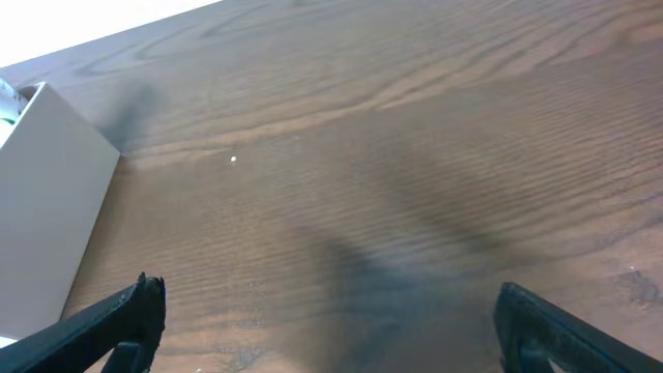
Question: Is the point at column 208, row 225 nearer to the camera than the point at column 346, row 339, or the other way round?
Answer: the point at column 346, row 339

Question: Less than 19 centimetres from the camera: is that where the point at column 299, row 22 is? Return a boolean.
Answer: false

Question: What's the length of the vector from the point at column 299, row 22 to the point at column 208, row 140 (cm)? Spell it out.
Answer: twenty-one centimetres

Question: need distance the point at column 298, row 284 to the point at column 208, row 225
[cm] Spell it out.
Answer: nine centimetres

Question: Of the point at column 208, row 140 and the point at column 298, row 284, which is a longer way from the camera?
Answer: the point at column 208, row 140

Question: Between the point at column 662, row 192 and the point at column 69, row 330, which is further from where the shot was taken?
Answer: the point at column 662, row 192

